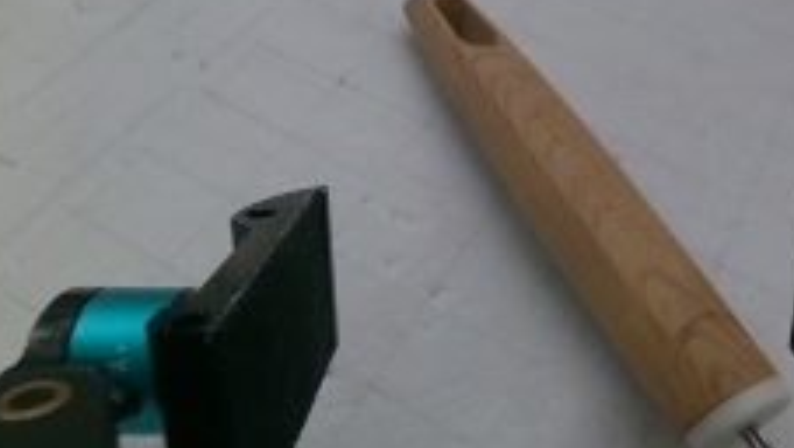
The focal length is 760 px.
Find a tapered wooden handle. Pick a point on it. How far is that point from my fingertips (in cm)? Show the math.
Where the fingertips would meet: pixel (558, 253), depth ≈ 11.4 cm
Tapered wooden handle: pixel (585, 208), depth ≈ 14.5 cm
Ahead = object depth - fingertip depth = 14.5 - 11.4 = 3.1 cm
Right of the fingertips ≈ 0.8 cm
Down from the fingertips ≈ -0.7 cm
Distance = √(ahead² + right² + down²) = √(3.1² + 0.8² + (-0.7)²) = 3.3 cm
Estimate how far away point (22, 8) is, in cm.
18.7
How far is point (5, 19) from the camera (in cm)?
18.4
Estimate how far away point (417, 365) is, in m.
0.143
